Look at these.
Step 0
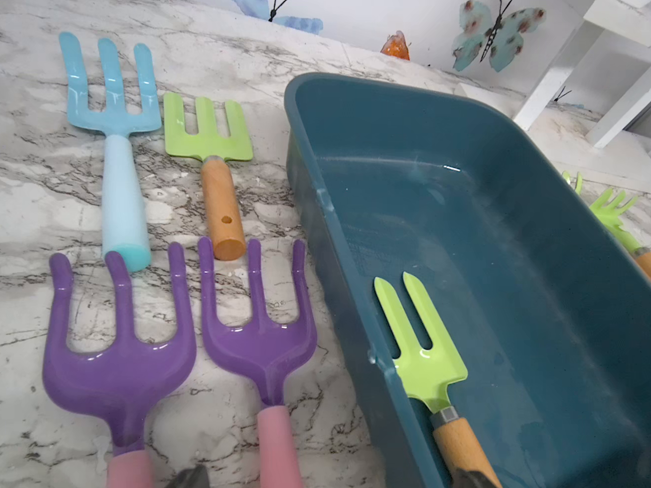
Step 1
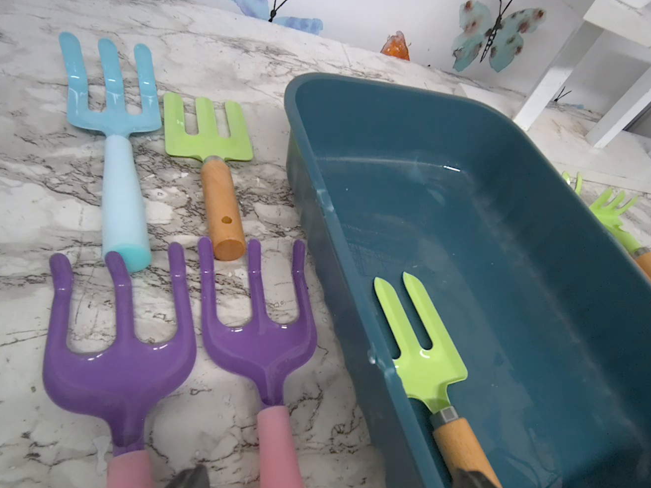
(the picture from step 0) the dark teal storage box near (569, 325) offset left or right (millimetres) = 210 right
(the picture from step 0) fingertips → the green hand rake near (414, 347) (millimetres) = 149
